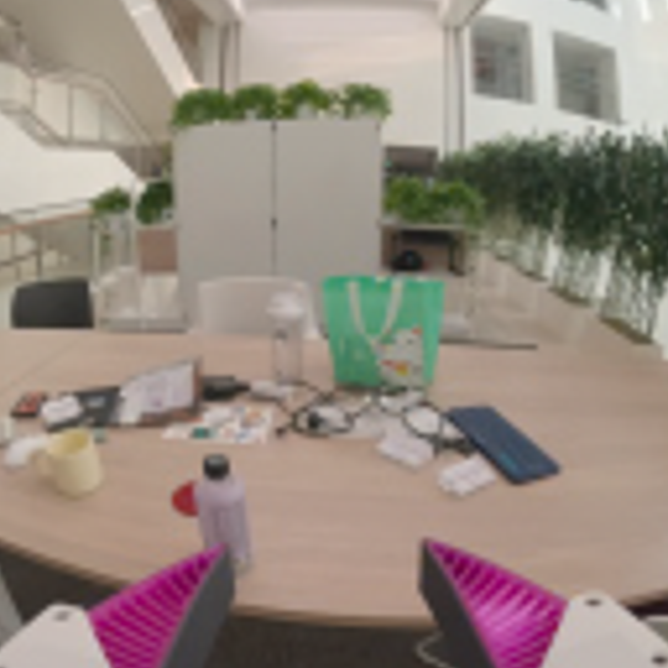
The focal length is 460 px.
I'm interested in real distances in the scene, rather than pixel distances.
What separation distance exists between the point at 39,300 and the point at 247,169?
6.218 ft

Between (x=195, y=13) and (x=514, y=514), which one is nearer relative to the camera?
(x=514, y=514)

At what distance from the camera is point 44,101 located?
423.3 centimetres

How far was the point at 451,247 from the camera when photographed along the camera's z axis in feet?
11.891

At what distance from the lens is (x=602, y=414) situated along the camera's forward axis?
0.992m

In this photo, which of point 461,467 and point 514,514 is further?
point 461,467

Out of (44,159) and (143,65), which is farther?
(143,65)

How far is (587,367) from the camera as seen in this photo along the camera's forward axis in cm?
130.3

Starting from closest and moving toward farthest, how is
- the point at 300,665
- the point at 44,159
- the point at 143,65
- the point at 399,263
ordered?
the point at 300,665 → the point at 399,263 → the point at 44,159 → the point at 143,65

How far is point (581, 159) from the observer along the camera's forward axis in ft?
10.680

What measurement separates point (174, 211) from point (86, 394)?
2.651 m

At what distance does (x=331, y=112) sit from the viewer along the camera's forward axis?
3.192 metres

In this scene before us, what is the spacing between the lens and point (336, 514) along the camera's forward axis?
67.1cm

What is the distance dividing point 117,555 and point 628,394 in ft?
4.296

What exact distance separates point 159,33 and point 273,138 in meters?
4.407

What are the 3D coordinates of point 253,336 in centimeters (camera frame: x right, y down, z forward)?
(-26.9, 0.6, 150.5)

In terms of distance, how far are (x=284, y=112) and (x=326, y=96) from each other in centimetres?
33.5

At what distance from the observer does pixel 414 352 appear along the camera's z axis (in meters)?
1.062

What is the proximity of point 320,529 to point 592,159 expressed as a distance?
3727 millimetres

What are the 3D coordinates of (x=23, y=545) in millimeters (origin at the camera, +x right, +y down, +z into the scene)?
(-483, 314, 523)

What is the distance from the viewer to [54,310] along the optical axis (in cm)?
183.7

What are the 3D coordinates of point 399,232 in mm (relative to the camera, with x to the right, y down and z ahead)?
(518, -819, 3563)

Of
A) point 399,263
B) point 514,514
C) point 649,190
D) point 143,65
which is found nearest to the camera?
point 514,514
